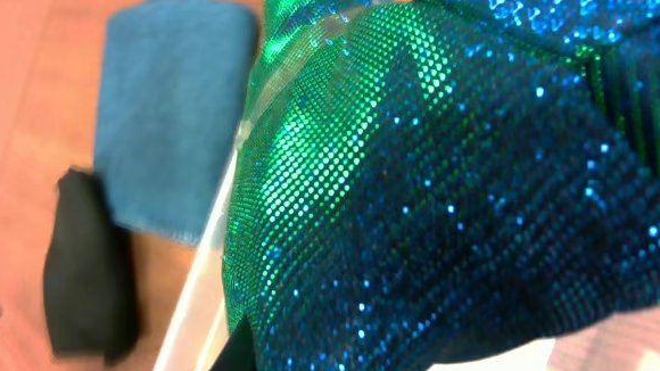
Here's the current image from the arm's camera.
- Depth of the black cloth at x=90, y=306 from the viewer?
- 46.0 cm
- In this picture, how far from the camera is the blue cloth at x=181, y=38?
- 42.4 cm
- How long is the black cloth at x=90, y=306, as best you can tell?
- 23.3 cm
